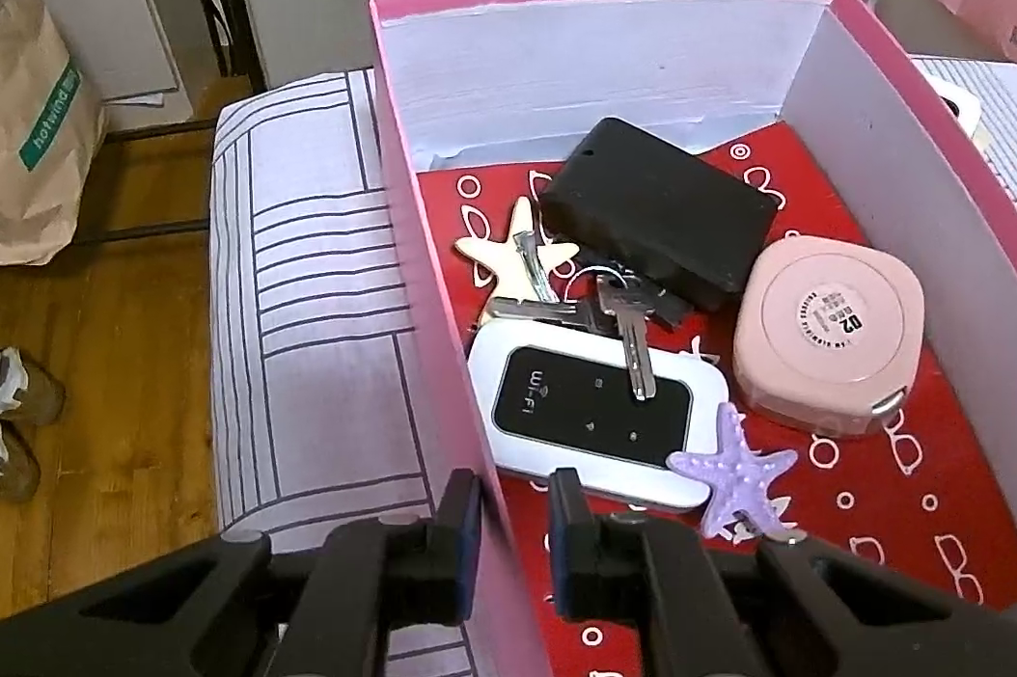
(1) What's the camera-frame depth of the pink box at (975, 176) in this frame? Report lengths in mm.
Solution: Close to 225 mm.
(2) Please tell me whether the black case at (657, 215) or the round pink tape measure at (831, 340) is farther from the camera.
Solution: The black case.
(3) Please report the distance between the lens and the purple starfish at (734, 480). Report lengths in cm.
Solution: Close to 24.2 cm.
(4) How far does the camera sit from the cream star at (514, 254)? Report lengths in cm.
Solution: The cream star at (514, 254) sits about 28.7 cm away.
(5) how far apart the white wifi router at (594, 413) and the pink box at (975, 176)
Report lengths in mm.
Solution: Somewhere around 169 mm.
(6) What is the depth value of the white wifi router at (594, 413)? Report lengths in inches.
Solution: 10.1 in from the camera.
